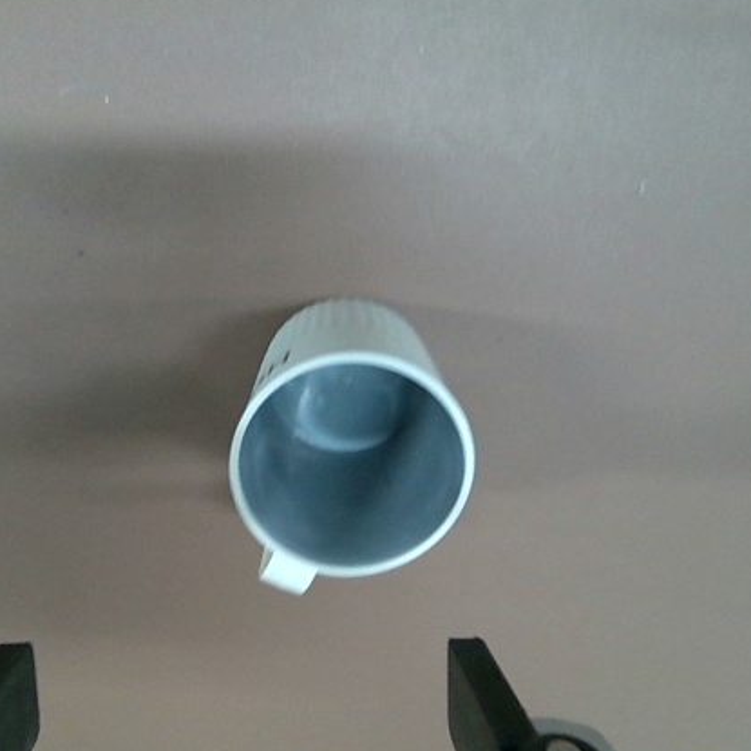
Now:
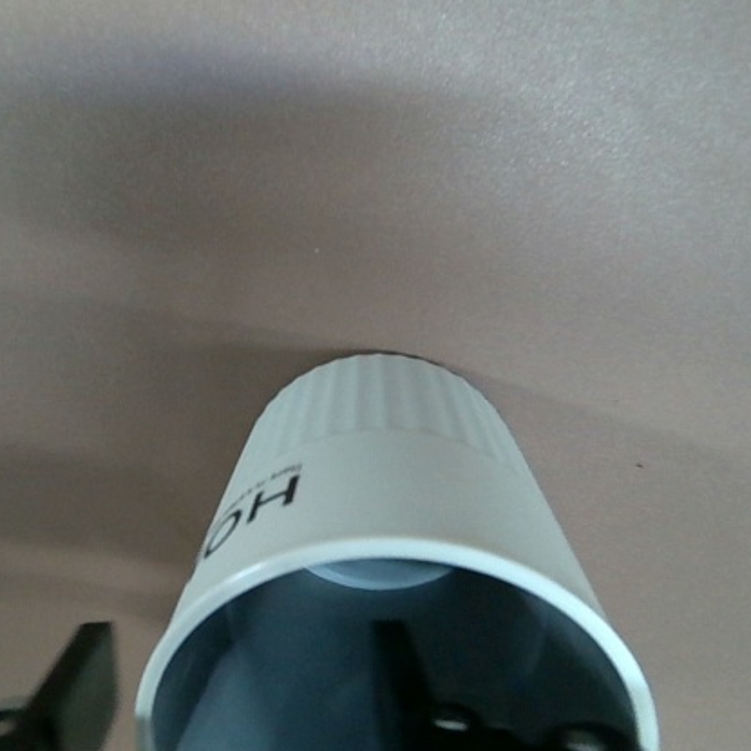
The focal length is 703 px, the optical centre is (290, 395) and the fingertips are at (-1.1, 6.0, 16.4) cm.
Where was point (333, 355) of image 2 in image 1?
[306, 304]
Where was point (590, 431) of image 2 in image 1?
[465, 325]
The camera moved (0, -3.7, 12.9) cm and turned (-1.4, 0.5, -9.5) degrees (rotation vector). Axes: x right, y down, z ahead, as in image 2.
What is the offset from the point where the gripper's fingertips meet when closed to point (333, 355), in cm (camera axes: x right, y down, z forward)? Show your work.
In image 1: (306, 304)
Lens distortion: small
With the camera's turn undone = (306, 304) rotated by (1.4, -0.5, 9.5) degrees = (316, 290)
Shift in y = 290 - 355 = -65 px
Pixels from centre = 290 - 395 = -105 px
Depth = (focal length * move down - pixels from centre * move ahead) / shift = (703 * (-3.7) - (-105) * 12.9) / (-65) = (-2601.1 - (-1354.5)) / (-65) = -1246.6 / (-65) = 19.2 cm
Right of the camera = (x - centre x) * depth / focal length = (333 - 290) * 19.2 / 703 = 1.2 cm
Down from the camera = (y - centre y) * depth / focal length = (355 - 395) * 19.2 / 703 = -1.1 cm
From the fingertips = (right, down, depth) - fingertips = (1.2, -1.1, 19.2) - (-1.1, 6.0, 16.4) = (2.3, -7.1, 2.8) cm
Between the fingers? no
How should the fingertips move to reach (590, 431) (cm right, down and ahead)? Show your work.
In image 1: (465, 325)
Lens distortion: small
With the camera's turn undone = (465, 325) rotated by (1.4, -0.5, 9.5) degrees = (469, 337)
Shift in x = 469 - 590 = -121 px
Pixels from centre = 469 - 290 = 179 px
Depth = (focal length * move right - pixels from centre * move ahead) / shift = (703 * 0 - 179 * 12.9) / (-121) = (0 - 2309.1) / (-121) = -2309.1 / (-121) = 19.1 cm
Right of the camera = (x - centre x) * depth / focal length = (590 - 290) * 19.1 / 703 = 8.2 cm
Down from the camera = (y - centre y) * depth / focal length = (431 - 395) * 19.1 / 703 = 1.0 cm
From the fingertips = (right, down, depth) - fingertips = (8.2, 1.0, 19.1) - (-1.1, 6.0, 16.4) = (9.3, -5.0, 2.7) cm
Between the fingers? no
